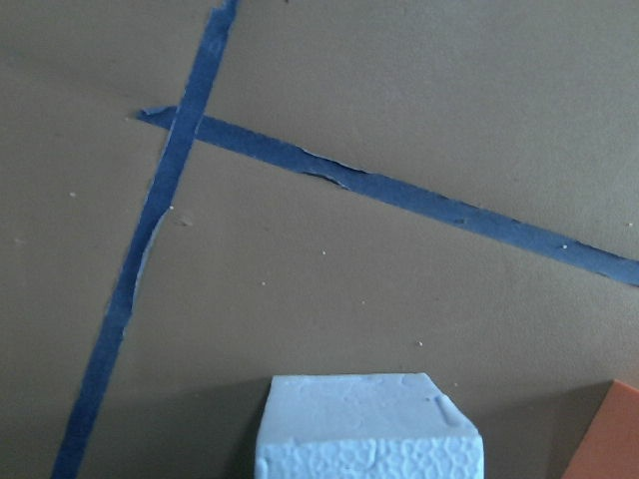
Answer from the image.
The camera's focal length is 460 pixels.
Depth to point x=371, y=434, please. Point x=371, y=434 is at a depth of 4.9 inches.
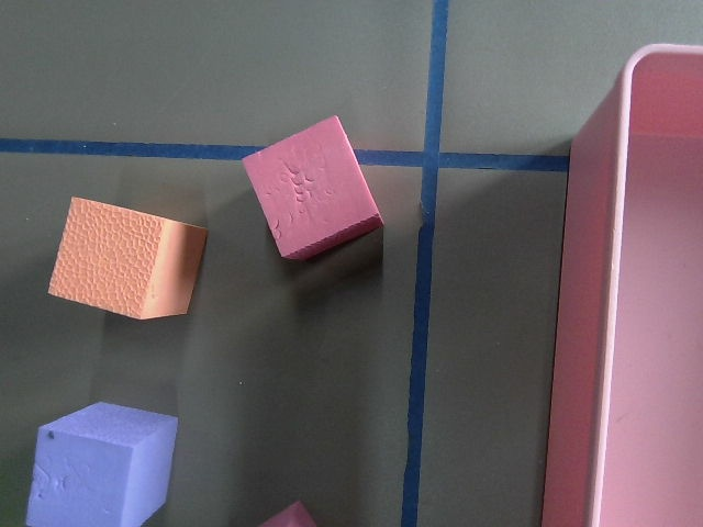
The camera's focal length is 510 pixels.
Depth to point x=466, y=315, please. Point x=466, y=315 is at a depth of 13.0 inches.
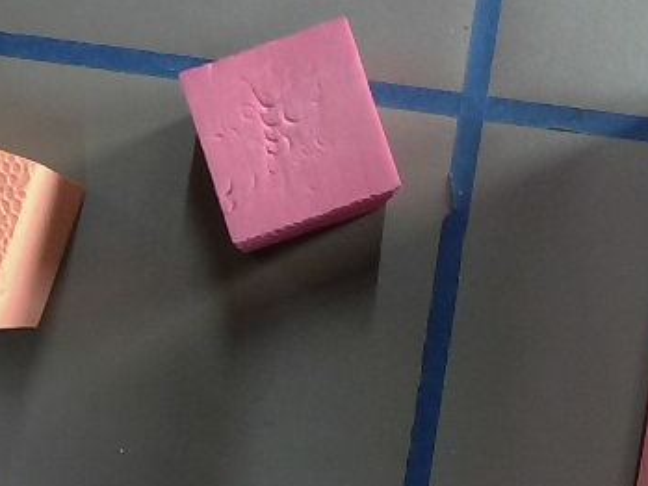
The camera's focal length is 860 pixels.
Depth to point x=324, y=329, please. Point x=324, y=329 is at a depth of 13.5 inches.
